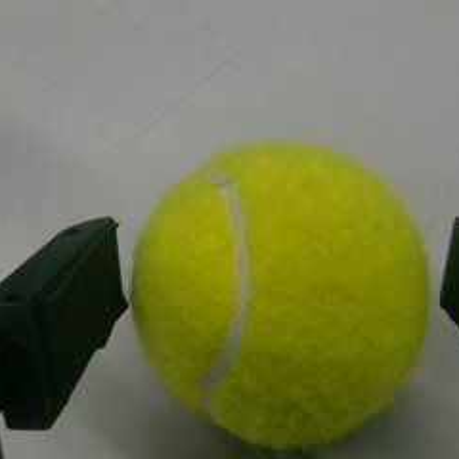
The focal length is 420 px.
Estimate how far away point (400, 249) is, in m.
0.077
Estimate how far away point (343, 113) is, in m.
0.183
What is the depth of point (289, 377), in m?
0.071
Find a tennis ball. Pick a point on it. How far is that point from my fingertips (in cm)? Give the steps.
Where the fingertips would meet: pixel (280, 253), depth ≈ 11.2 cm
Tennis ball: pixel (280, 289), depth ≈ 7.0 cm
Ahead = object depth - fingertip depth = 7.0 - 11.2 = -4.2 cm
Right of the fingertips ≈ -0.3 cm
Down from the fingertips ≈ 0.4 cm
Straight-line distance = √(ahead² + right² + down²) = √((-4.2)² + (-0.3)² + 0.4²) = 4.2 cm
